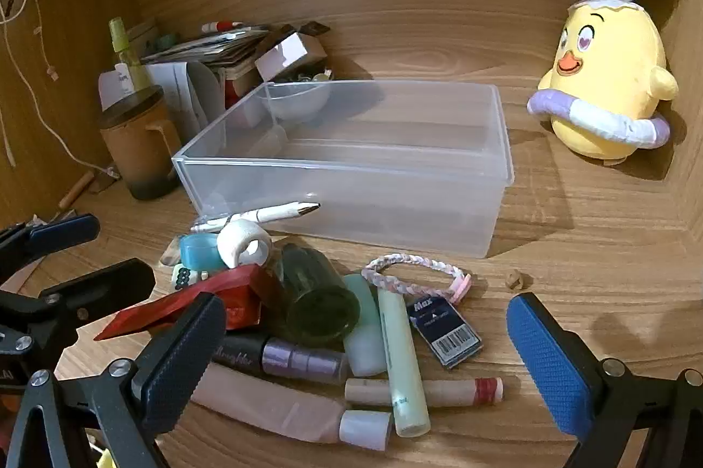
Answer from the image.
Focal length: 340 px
1. If this photo were flipped top to bottom, which half would the mug at (137, 130) appear in, left or right?
[a] left
[b] right
[a]
2. If both were the same real size, which would look smaller in the photo: the pale green tube at (405, 382) or the mug at (137, 130)?
[a] the pale green tube
[b] the mug
[b]
3. Measuring x from the photo's centre, increasing to the left, is the mug at (137, 130)'s horizontal error positive or negative?
[a] positive
[b] negative
[a]
4. Relative to the pale green tube at (405, 382), does the mug at (137, 130) belong to the background or the foreground of the shot?
[a] the background
[b] the foreground
[a]
